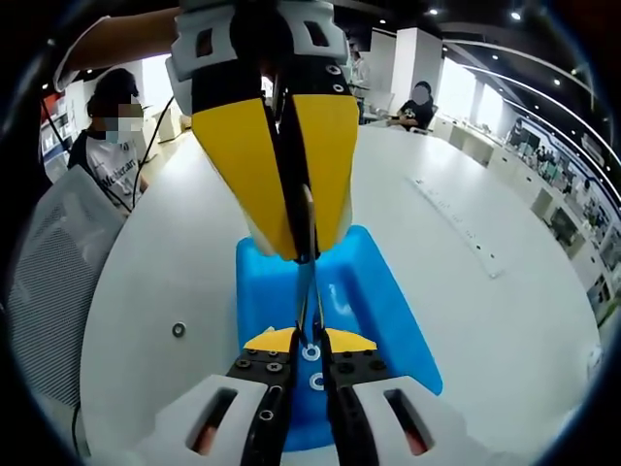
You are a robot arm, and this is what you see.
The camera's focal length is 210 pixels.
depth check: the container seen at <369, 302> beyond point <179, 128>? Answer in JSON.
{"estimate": false}
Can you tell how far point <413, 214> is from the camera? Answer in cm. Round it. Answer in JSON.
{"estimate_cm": 31}
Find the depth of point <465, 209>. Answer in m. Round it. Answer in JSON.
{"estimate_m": 0.34}
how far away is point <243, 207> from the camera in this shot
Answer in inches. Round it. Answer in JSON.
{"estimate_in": 2}
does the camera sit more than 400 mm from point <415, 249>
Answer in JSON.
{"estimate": false}
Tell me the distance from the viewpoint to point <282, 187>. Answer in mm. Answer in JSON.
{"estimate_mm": 52}
